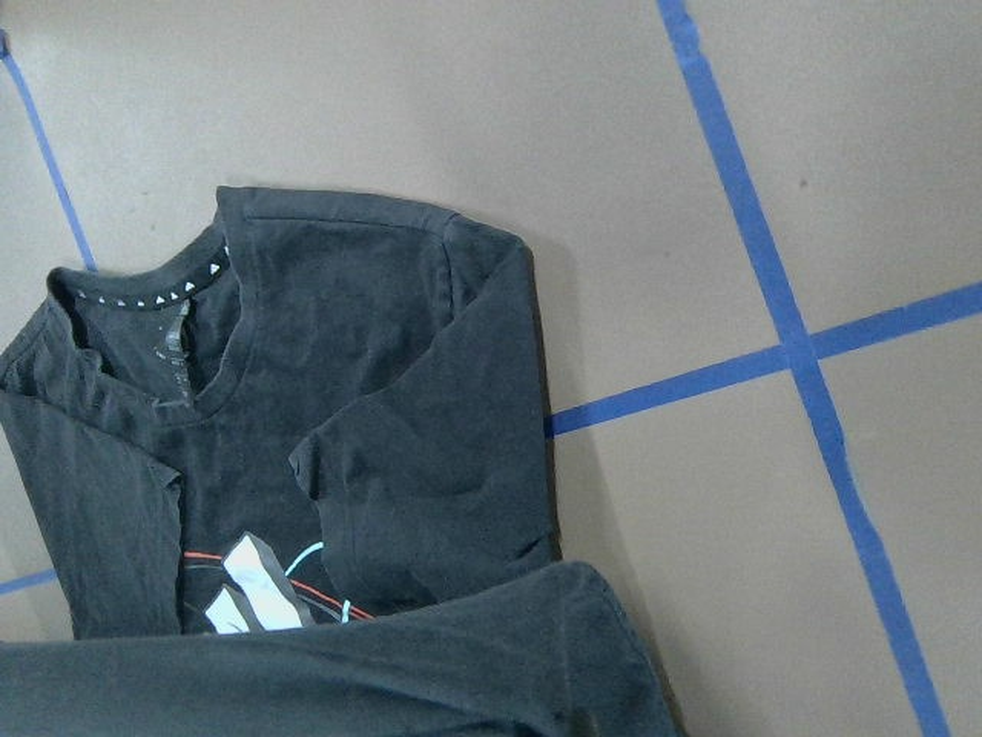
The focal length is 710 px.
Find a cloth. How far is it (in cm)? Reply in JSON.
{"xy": [315, 383], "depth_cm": 38.8}
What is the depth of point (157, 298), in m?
0.44
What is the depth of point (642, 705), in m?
0.30
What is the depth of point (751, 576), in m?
0.29
